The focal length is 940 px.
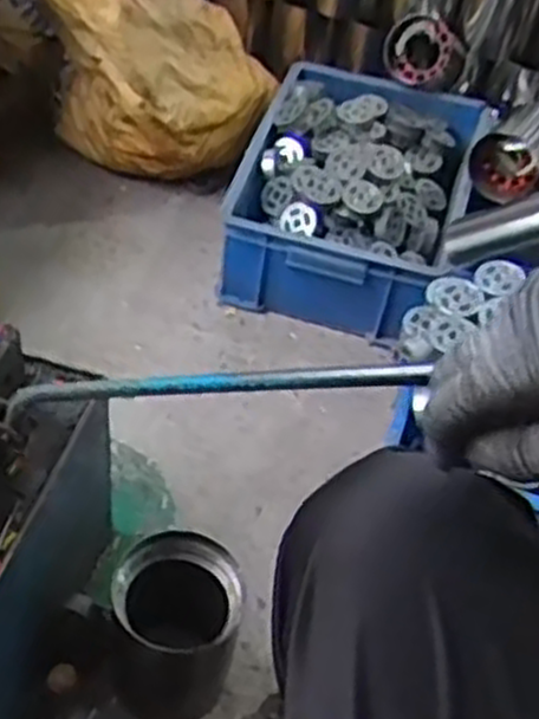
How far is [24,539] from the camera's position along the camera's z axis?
2.487ft

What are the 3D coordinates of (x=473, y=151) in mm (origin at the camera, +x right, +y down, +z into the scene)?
(278, -283, 1345)

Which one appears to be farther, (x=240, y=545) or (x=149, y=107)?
(x=149, y=107)

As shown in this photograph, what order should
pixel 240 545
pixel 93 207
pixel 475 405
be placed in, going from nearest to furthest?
pixel 475 405 → pixel 240 545 → pixel 93 207

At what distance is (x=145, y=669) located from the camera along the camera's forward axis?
91.8 centimetres

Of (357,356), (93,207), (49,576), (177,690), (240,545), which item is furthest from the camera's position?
(93,207)

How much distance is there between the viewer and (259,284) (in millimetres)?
1280

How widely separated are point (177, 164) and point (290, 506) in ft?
1.831

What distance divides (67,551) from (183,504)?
0.814 ft

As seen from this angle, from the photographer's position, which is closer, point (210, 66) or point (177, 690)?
point (177, 690)

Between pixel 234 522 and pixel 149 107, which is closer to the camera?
pixel 234 522

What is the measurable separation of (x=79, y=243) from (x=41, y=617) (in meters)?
0.649

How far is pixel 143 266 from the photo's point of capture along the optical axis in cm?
137.5

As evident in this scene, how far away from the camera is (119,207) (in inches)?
56.79

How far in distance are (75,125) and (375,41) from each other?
52.1cm

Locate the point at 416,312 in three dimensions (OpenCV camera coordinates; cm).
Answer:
(16.3, -5.1, 107.2)

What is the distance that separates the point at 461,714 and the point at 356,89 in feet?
3.895

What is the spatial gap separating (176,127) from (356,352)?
405mm

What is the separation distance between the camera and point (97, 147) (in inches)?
57.43

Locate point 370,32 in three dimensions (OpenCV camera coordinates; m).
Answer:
(0.163, -0.533, 1.603)

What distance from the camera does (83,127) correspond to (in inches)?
57.48

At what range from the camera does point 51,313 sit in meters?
1.221

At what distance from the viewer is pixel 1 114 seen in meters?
1.445
